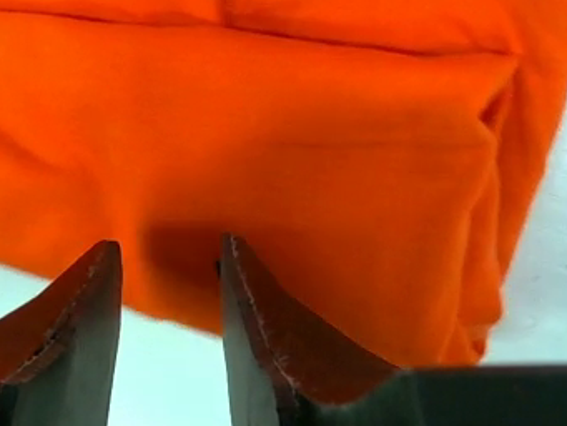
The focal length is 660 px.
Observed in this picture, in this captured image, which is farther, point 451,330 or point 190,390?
point 190,390

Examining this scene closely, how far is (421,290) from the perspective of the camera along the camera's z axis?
0.152 meters

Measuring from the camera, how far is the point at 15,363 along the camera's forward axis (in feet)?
0.257

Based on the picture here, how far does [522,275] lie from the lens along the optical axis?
0.168 metres

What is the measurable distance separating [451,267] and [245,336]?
0.235 feet

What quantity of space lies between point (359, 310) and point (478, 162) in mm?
43

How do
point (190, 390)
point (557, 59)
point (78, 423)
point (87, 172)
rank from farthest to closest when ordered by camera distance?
1. point (190, 390)
2. point (87, 172)
3. point (557, 59)
4. point (78, 423)

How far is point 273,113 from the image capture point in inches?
5.68

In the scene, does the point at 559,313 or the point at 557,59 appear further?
the point at 559,313

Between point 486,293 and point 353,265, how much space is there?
0.107 feet

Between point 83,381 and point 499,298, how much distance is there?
0.338ft

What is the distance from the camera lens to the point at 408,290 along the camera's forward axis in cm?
15.2

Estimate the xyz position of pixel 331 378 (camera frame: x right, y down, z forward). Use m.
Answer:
(0.005, 0.018, 0.076)

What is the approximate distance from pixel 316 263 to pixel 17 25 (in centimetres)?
9.4

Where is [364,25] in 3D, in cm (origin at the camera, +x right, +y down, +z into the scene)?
(1.7, -4.0, 14.1)

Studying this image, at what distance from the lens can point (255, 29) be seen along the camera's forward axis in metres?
0.148

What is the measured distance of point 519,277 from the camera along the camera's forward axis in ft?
0.551

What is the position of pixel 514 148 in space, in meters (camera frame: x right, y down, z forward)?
(0.049, -0.014, 0.148)

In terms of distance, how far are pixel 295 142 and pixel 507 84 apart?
0.045 m

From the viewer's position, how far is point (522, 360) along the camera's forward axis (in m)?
0.178

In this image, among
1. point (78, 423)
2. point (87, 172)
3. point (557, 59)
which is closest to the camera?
point (78, 423)

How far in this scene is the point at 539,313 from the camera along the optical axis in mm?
171

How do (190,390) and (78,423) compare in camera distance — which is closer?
(78,423)
